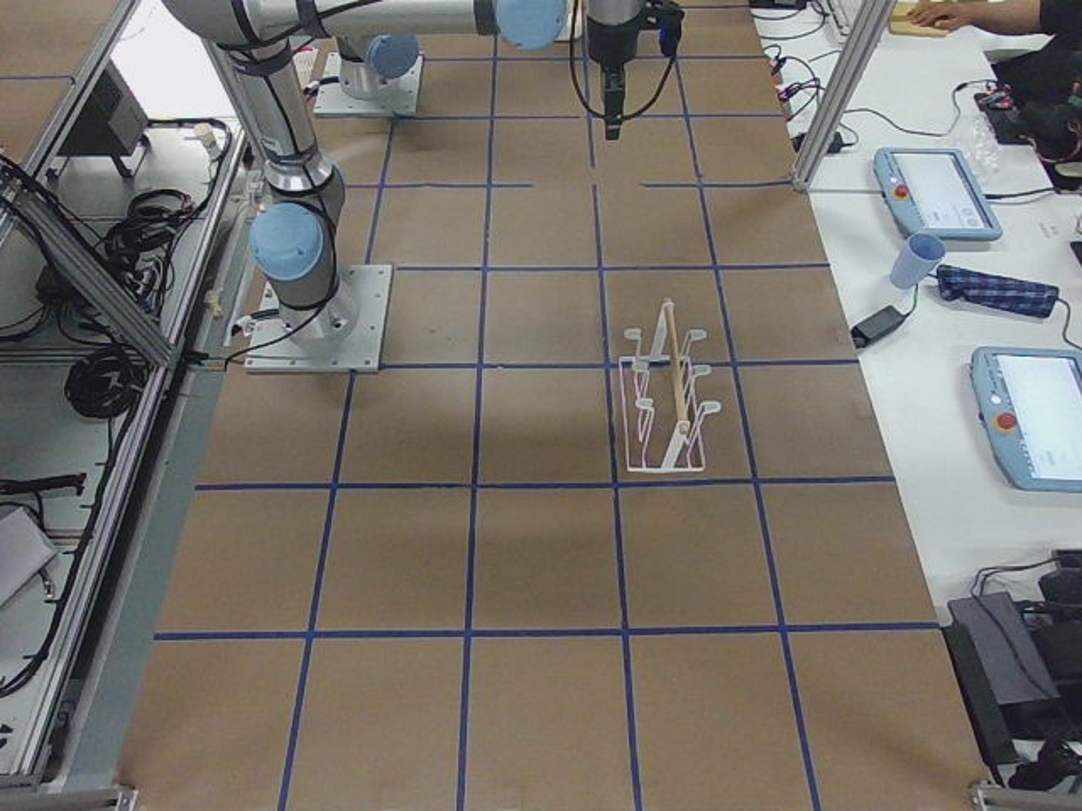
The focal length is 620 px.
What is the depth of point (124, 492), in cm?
176.0
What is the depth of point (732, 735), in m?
0.872
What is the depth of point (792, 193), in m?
1.393
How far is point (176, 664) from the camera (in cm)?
92.4
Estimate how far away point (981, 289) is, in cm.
130.9
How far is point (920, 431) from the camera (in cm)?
118.9
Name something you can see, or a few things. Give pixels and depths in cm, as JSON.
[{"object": "black power adapter", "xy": [863, 332], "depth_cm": 127.4}, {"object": "aluminium frame post", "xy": [864, 38], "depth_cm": 111.0}, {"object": "white wire cup rack", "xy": [666, 423], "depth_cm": 111.8}, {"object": "coiled black cables", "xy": [109, 381], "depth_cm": 199.0}]
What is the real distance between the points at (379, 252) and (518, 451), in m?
0.556
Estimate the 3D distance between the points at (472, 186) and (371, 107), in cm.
38.2
